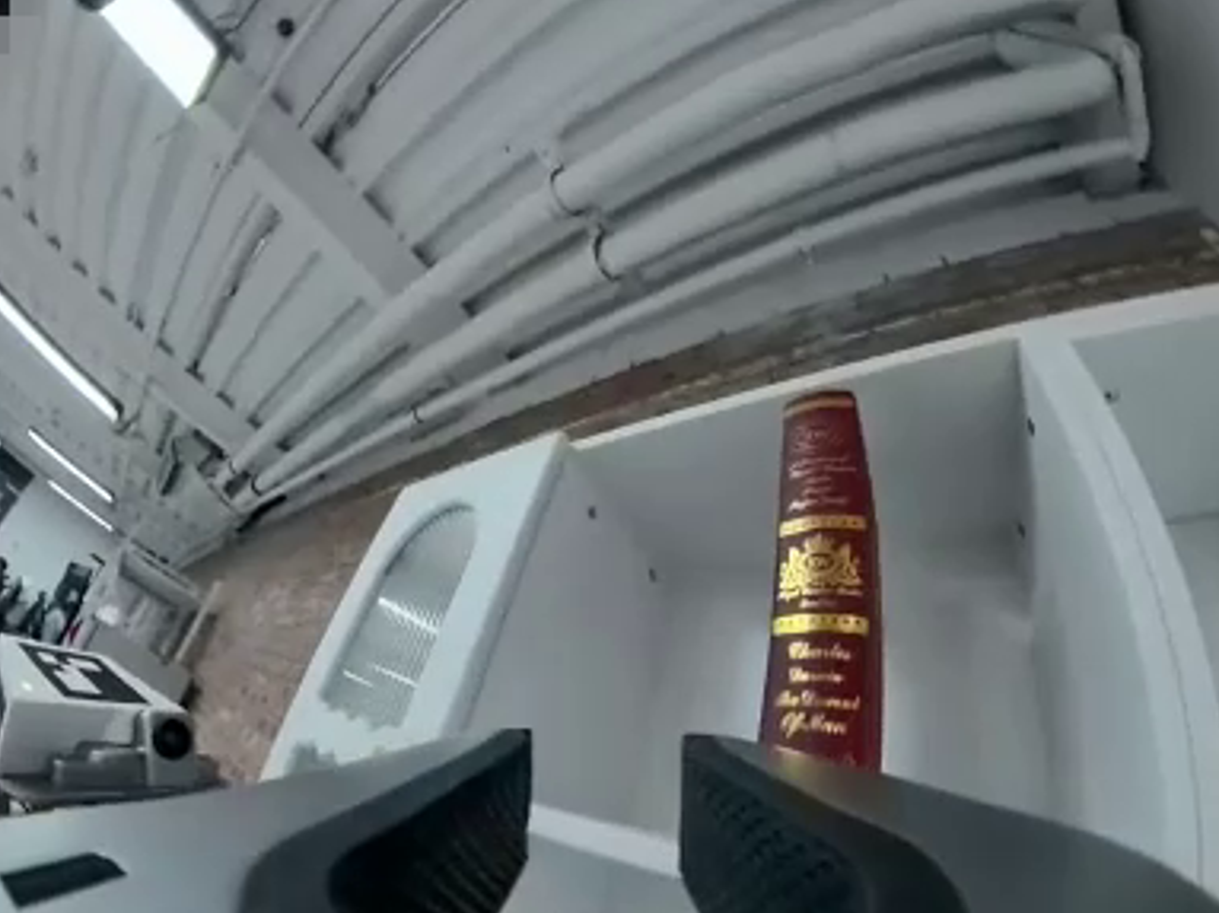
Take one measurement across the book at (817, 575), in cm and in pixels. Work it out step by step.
Physical span ~ 5.4 cm
Edge pixels: (773, 573), (878, 580)
Span in the image = sqrt((878 - 773)**2 + (580 - 573)**2) = 105 px
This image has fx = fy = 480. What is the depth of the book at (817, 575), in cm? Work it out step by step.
Depth = focal length * physical span / span in the image = 480 * 5.4 / 105 = 24.7 cm
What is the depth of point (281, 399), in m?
2.29
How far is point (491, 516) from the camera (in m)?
0.45
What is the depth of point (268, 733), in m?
1.15
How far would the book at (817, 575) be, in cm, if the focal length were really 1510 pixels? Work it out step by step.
Depth = focal length * physical span / span in the image = 1510 * 5.4 / 105 = 77.7 cm
